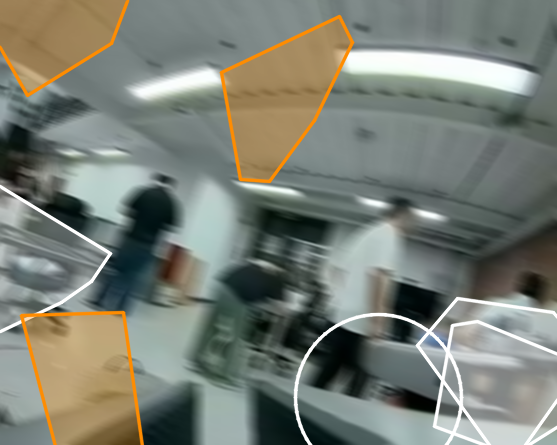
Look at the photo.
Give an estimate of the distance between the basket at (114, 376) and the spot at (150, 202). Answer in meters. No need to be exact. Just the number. 2.1
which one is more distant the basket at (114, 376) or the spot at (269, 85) spot at (269, 85)
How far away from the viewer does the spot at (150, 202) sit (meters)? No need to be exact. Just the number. 2.6
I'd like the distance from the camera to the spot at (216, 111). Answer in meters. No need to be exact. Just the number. 3.0
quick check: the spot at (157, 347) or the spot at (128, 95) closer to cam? spot at (157, 347)
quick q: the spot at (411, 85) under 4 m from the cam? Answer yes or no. Yes.
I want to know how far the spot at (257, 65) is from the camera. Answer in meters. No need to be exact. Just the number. 2.4
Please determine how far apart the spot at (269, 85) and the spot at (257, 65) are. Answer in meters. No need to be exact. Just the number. 0.3
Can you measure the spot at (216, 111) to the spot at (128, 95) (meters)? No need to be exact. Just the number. 1.6
